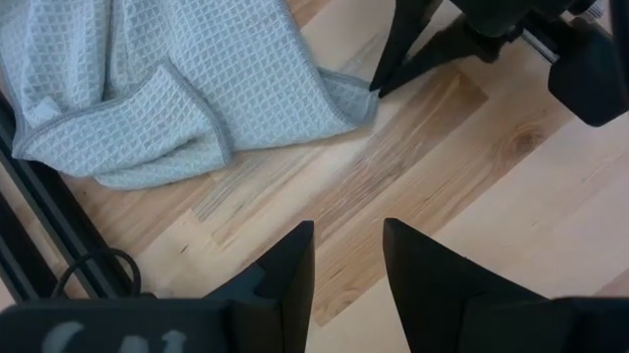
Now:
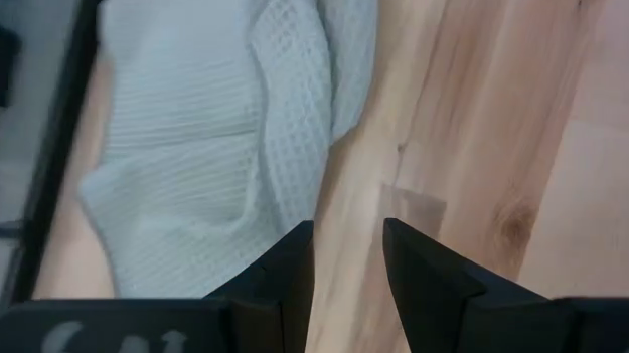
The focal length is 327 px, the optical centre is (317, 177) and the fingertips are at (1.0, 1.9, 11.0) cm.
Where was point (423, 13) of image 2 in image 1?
out of view
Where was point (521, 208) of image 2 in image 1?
[537, 130]
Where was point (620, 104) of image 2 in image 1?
out of view
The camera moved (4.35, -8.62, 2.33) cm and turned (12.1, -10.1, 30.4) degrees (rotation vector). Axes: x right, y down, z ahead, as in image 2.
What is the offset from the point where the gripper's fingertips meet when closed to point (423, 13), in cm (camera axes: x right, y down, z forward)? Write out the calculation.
In image 1: out of view, so can't triangulate
Depth ≈ 20.1 cm
Right of the camera = (x - centre x) · depth / focal length = (423 - 317) · 20.1 / 327 = 6.5 cm
Down from the camera = (y - centre y) · depth / focal length = (13 - 177) · 20.1 / 327 = -10.1 cm
From the fingertips = (right, down, depth) - fingertips = (6.5, -10.1, 20.1) - (1.0, 1.9, 11.0) = (5.5, -12.0, 9.1) cm
Is that point where the fingertips would close? no
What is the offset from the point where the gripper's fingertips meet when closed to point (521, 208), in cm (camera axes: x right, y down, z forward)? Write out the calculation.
In image 1: (537, 130)
Lens distortion: small
Without the rotation = (537, 130) rotated by (-12.1, 10.1, -30.4) degrees = (573, 65)
Shift in y = 65 - 208 = -143 px
Pixels from centre = 65 - 177 = -112 px
Depth = (focal length · move down - pixels from centre · move ahead) / shift = (327 · (-8.62) - (-112) · 2.33) / (-143) = (-2818.74 - (-260.96)) / (-143) = -2557.78 / (-143) = 17.9 cm
Right of the camera = (x - centre x) · depth / focal length = (521 - 317) · 17.9 / 327 = 11.2 cm
Down from the camera = (y - centre y) · depth / focal length = (208 - 177) · 17.9 / 327 = 1.7 cm
From the fingertips = (right, down, depth) - fingertips = (11.2, 1.7, 17.9) - (1.0, 1.9, 11.0) = (10.2, -0.2, 6.9) cm
Is that point where the fingertips would close? no
